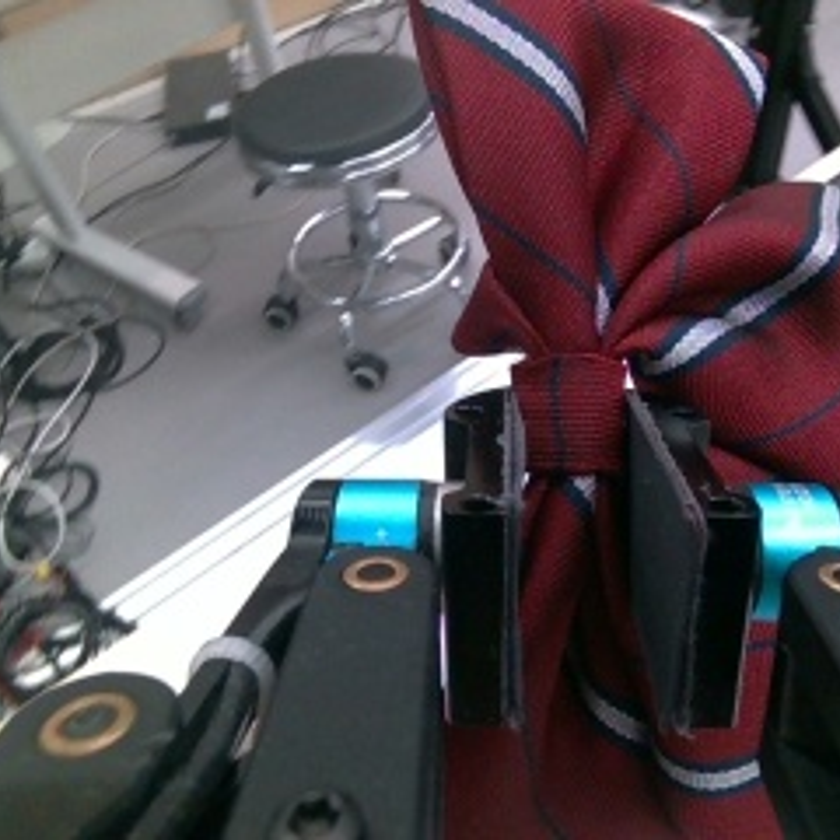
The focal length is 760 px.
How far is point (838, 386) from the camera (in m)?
0.10
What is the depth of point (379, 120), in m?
1.05
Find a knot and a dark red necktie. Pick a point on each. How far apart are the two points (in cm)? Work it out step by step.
Knot: pixel (565, 386), depth ≈ 9.4 cm
Dark red necktie: pixel (768, 299), depth ≈ 9.8 cm
Difference in the image plane ≈ 2.9 cm
Depth difference = 9.8 - 9.4 = 0.4 cm
Distance = √(difference in the image plane² + depth difference²) = √(2.9² + 0.4²) = 2.9 cm
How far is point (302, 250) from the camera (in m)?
1.56
